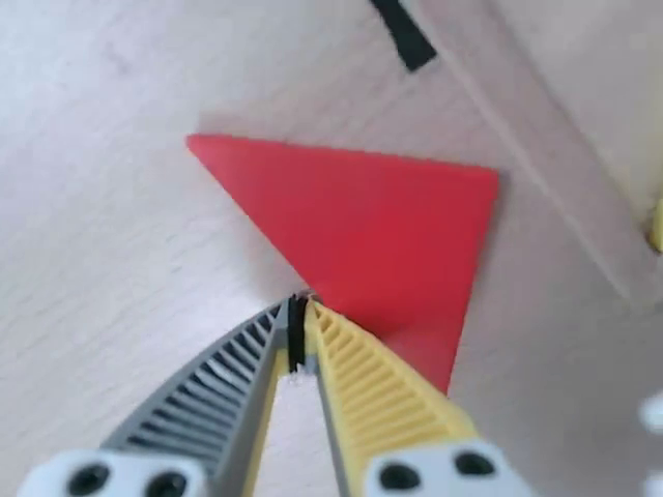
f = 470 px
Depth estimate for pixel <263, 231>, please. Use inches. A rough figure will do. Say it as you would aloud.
five inches

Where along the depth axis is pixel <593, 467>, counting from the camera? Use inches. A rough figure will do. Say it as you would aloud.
five inches

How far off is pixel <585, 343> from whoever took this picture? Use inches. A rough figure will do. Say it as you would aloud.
five inches

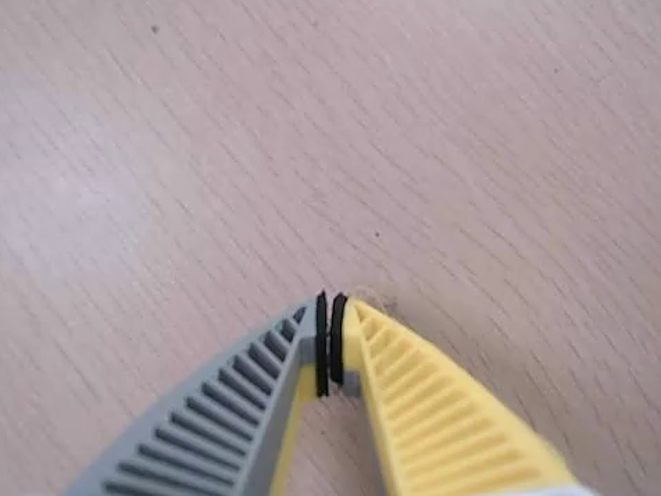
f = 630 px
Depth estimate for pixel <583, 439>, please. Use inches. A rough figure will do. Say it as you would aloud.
five inches

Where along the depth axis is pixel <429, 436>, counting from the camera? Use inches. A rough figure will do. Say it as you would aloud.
four inches

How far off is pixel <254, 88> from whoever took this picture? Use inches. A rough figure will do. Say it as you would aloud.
six inches

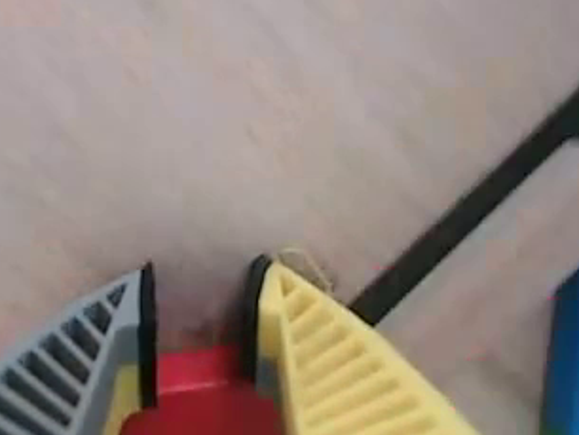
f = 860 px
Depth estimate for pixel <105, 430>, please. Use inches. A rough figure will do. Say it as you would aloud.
four inches

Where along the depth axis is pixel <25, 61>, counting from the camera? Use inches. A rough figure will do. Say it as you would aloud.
four inches

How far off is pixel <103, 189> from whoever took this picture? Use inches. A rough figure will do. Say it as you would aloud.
four inches

